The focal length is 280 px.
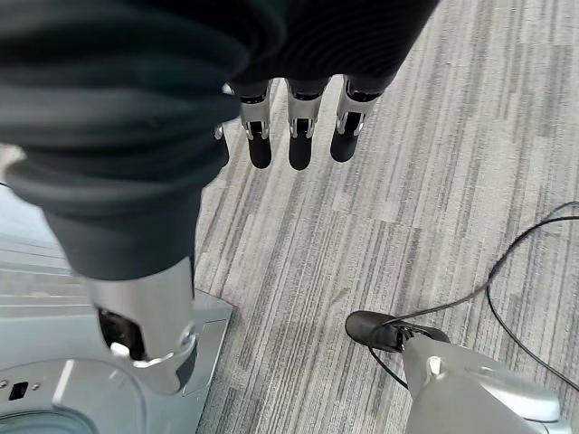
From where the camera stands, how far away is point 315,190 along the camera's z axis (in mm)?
672

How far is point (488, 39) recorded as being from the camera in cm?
64.9

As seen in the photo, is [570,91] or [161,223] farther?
[570,91]

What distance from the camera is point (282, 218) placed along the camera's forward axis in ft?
2.225

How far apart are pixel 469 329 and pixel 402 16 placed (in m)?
0.629

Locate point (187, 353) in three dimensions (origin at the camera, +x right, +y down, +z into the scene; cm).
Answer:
(-2.5, 3.6, 8.2)

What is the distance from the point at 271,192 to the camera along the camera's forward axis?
702mm

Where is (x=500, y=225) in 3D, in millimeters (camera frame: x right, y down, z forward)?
(448, -8, 568)

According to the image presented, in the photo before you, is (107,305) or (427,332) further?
(427,332)

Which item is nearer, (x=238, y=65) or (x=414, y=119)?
(x=238, y=65)

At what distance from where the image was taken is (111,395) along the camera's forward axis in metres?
0.360

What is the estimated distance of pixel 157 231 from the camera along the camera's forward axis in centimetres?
5.8

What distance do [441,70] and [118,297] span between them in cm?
82.9

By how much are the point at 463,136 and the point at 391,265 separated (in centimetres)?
32.4

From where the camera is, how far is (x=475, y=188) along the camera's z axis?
59.4cm

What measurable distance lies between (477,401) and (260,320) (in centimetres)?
48.2

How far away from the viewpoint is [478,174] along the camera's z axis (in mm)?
598

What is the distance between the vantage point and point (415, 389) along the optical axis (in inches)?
11.88

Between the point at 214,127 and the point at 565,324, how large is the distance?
716mm

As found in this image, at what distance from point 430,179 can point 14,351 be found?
71.2cm

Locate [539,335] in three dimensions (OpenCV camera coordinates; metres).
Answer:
(0.476, 0.192, 0.509)
